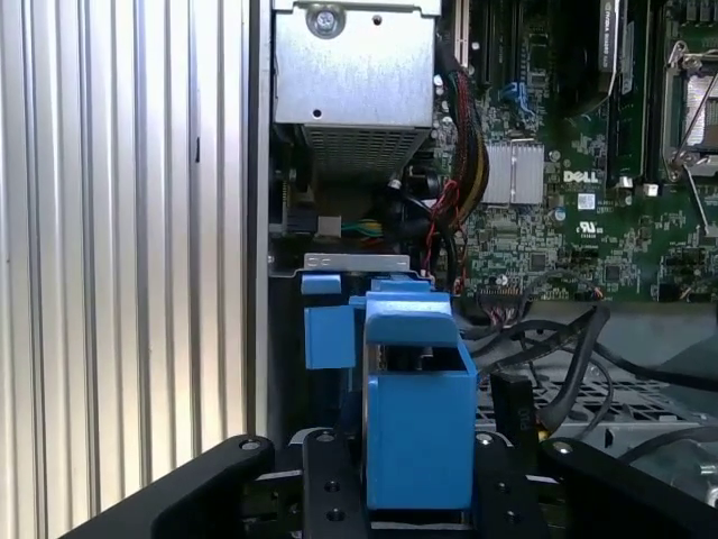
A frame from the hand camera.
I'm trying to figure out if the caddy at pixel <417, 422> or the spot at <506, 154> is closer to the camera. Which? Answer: The caddy at pixel <417, 422>
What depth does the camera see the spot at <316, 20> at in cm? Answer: About 17.2 cm
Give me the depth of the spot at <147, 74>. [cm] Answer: About 32.8 cm
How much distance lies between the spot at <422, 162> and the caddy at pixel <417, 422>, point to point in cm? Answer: About 24.7 cm
